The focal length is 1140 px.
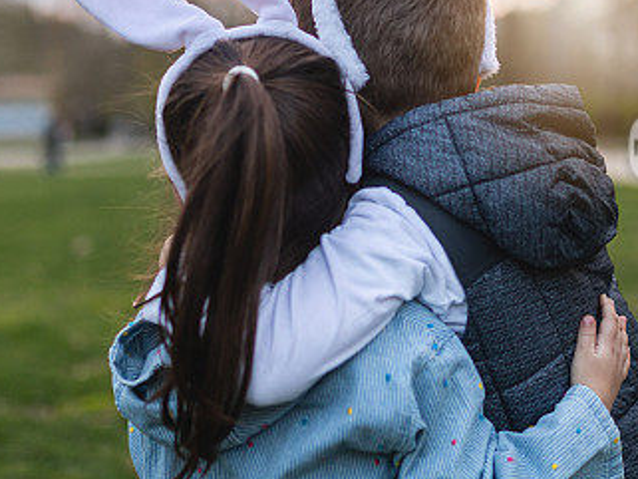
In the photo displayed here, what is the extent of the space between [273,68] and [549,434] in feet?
2.04

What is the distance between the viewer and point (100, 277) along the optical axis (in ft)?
34.9

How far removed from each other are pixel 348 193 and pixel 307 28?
0.31m

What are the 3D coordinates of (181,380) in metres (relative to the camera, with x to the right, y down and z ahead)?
(-0.18, 0.18, 1.50)

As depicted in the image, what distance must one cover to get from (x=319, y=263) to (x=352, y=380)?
16 centimetres

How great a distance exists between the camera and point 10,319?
8.52 meters

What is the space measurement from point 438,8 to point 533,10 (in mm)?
29208

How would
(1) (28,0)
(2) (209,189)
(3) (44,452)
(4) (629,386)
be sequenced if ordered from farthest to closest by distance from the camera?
(1) (28,0), (3) (44,452), (4) (629,386), (2) (209,189)

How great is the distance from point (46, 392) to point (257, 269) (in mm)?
5278

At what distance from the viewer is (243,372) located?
4.85 feet

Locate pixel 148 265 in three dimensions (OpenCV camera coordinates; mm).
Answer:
(-290, 43, 1928)

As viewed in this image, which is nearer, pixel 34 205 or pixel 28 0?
pixel 34 205

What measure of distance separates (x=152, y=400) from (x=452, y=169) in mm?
525

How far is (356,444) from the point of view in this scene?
154 cm

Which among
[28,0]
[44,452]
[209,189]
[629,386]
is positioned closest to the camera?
[209,189]

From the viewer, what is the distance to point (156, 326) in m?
1.60

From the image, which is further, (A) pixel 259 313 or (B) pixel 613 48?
(B) pixel 613 48

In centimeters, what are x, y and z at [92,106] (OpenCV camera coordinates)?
(-1412, -829, 7012)

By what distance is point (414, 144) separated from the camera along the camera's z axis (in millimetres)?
1583

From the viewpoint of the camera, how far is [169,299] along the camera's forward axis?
1.51 metres

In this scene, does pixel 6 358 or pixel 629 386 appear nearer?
pixel 629 386

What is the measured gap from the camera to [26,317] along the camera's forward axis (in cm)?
860

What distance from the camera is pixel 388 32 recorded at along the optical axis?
1632 millimetres
